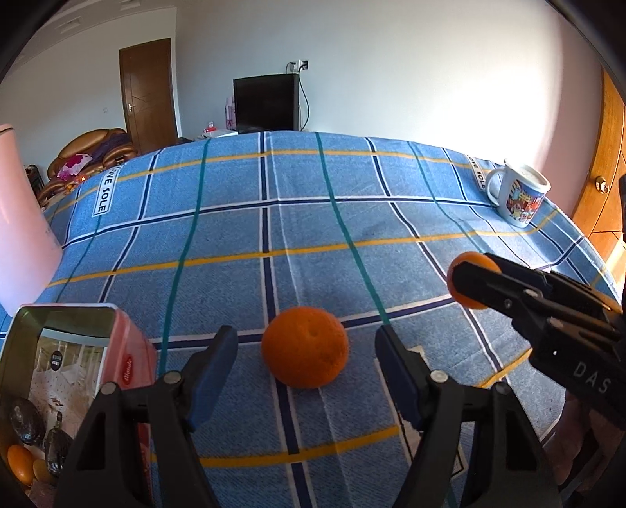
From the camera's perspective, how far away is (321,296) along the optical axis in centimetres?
17.5

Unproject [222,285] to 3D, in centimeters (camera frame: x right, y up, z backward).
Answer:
(-6.5, -1.4, -17.8)

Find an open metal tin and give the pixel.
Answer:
(63,375)

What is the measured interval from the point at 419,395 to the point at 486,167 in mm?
492

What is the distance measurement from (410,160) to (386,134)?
101.6cm

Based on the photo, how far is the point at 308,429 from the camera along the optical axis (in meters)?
0.107

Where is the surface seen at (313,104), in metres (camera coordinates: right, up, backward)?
(0.046, 1.082, -1.324)

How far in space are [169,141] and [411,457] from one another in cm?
467.0

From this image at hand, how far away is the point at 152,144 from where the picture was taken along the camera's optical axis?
121.02 inches

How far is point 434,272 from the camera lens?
19.9 centimetres

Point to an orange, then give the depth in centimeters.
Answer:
(305, 347), 11.2 centimeters

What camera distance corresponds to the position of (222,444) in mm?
97

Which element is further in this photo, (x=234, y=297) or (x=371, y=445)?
(x=234, y=297)

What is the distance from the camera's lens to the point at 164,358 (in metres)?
0.130

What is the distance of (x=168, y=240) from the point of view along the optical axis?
217 mm

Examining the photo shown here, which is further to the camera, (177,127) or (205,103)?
(177,127)

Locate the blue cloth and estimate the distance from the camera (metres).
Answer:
(313,219), 0.246 metres

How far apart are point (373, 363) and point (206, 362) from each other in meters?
0.101

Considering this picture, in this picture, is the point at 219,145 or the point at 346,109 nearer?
the point at 219,145

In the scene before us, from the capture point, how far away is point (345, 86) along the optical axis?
1.092m
